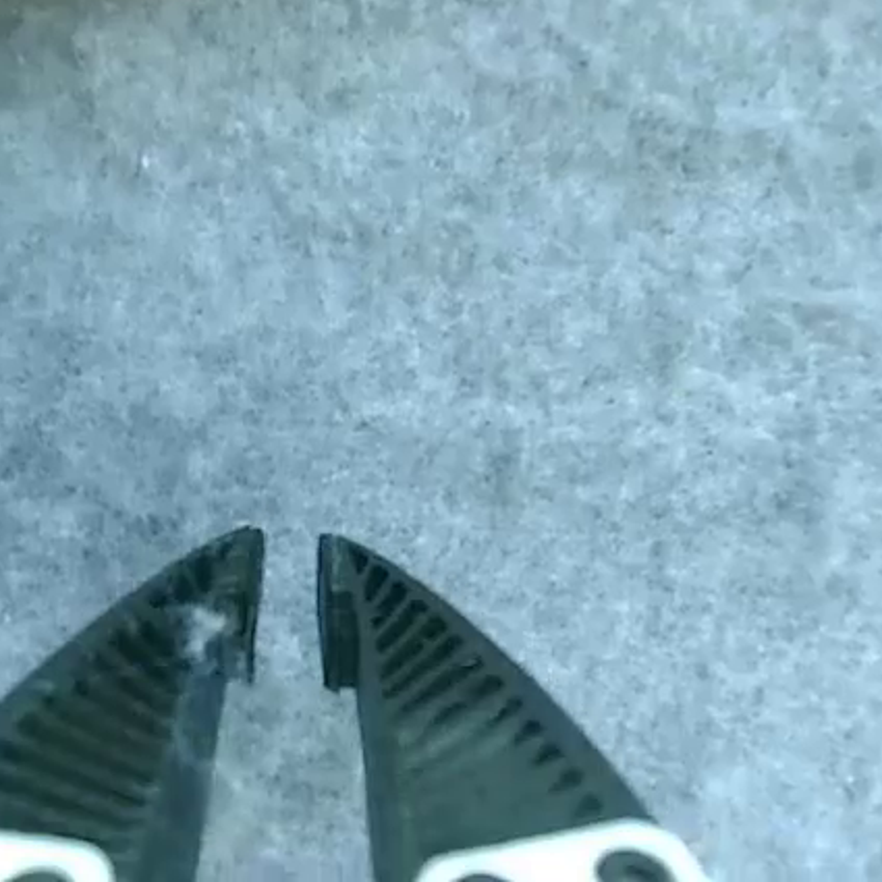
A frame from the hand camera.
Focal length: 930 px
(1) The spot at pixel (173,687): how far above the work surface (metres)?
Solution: Its height is 0.036 metres.
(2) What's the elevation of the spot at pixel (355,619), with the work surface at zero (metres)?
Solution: Its height is 0.027 metres.
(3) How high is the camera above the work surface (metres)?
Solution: It's 0.137 metres up.
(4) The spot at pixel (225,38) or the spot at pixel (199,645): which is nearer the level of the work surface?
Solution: It's the spot at pixel (225,38).
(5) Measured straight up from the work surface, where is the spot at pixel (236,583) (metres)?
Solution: Its height is 0.025 metres.
